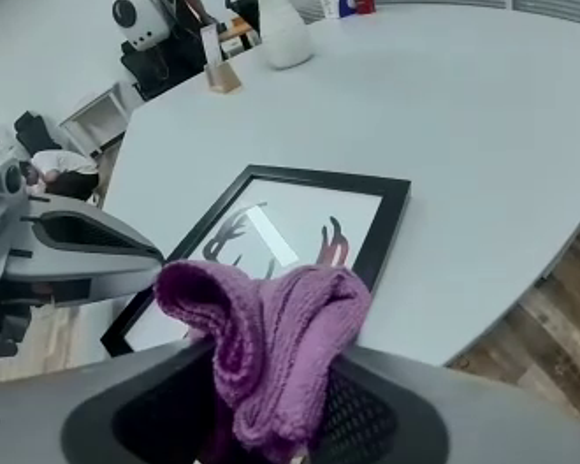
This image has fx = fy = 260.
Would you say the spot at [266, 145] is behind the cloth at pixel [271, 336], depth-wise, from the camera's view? yes
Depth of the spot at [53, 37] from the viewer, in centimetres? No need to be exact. 214 cm
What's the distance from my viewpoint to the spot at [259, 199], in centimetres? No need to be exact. 22 cm
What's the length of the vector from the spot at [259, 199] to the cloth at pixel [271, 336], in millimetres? 149 mm
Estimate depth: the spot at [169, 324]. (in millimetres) 165 mm
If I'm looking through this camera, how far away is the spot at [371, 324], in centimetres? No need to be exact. 14 cm
